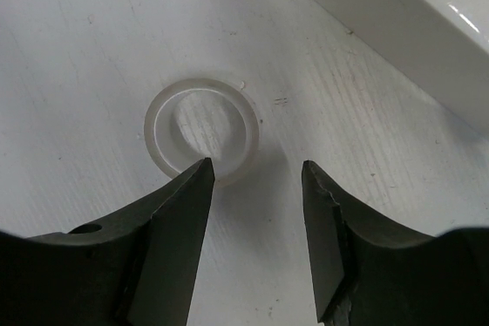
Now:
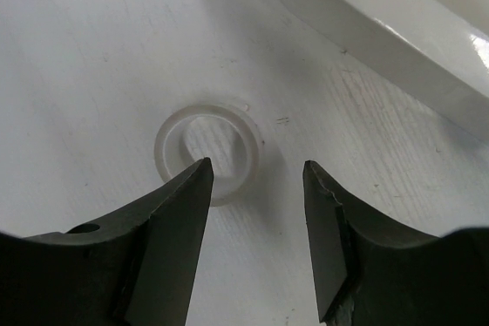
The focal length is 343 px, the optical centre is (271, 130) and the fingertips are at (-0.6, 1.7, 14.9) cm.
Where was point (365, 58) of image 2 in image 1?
[372, 40]
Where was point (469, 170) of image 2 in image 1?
[466, 163]
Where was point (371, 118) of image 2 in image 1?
[373, 104]
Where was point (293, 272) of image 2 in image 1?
[281, 262]
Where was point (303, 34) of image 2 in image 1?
[309, 11]
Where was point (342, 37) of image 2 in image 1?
[351, 13]
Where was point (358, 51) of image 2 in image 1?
[365, 31]
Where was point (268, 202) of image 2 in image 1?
[262, 187]
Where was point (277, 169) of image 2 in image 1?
[273, 151]
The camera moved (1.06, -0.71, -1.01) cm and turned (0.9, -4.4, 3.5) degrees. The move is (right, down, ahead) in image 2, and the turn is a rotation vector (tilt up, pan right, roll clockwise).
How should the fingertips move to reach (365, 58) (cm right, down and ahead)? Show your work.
Match in image 1: (372, 40)
Lens distortion: small
Without the rotation = (372, 40) rotated by (-0.9, 4.4, -3.5) degrees = (395, 37)
Disparity in x = 395 − 365 = 30 px
Pixels from centre = 395 − 271 = 124 px
Depth = (focal length × move right − pixels from centre × move ahead) ÷ disparity = (343 × 1.06 − 124 × (-1.01)) ÷ 30 = (363.58 − (-125.24)) ÷ 30 = 488.82 ÷ 30 = 16.3 cm
Right of the camera = (x − centre x) × depth ÷ focal length = (365 − 271) × 16.3 ÷ 343 = 4.5 cm
Down from the camera = (y − centre y) × depth ÷ focal length = (58 − 130) × 16.3 ÷ 343 = -3.4 cm
Offset = (right, down, depth) − fingertips = (4.5, -3.4, 16.3) − (-0.6, 1.7, 14.9) = (5.1, -5.1, 1.4) cm
If I closed now, would that point be between the fingertips? no
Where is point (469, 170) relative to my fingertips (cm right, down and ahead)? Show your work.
Match in image 1: (466, 163)
Lens distortion: small
Without the rotation = (466, 163) rotated by (-0.9, 4.4, -3.5) degrees = (505, 157)
Disparity in x = 505 − 469 = 36 px
Pixels from centre = 505 − 271 = 234 px
Depth = (focal length × move right − pixels from centre × move ahead) ÷ disparity = (343 × 1.06 − 234 × (-1.01)) ÷ 36 = (363.58 − (-236.34)) ÷ 36 = 599.92 ÷ 36 = 16.7 cm
Right of the camera ≈ 9.8 cm
Down from the camera ≈ 2.0 cm
Offset = (right, down, depth) − fingertips = (9.8, 2.0, 16.7) − (-0.6, 1.7, 14.9) = (10.4, 0.3, 1.8) cm
If I closed now, would that point be between the fingertips? no
